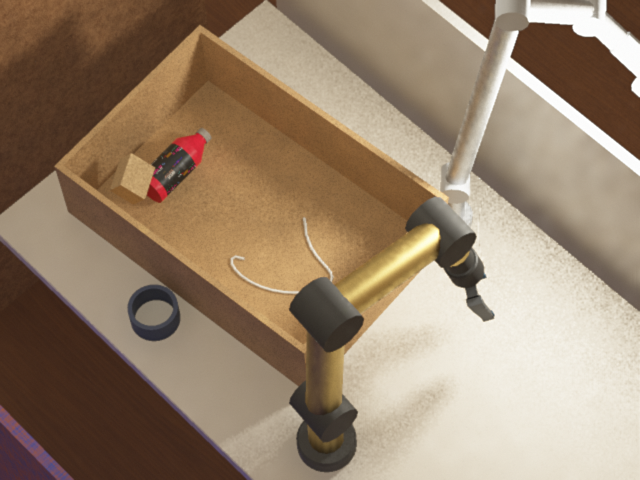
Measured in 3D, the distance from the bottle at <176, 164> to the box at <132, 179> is 11 centimetres.
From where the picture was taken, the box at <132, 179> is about 376 centimetres away.
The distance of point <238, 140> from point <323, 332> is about 86 centimetres.
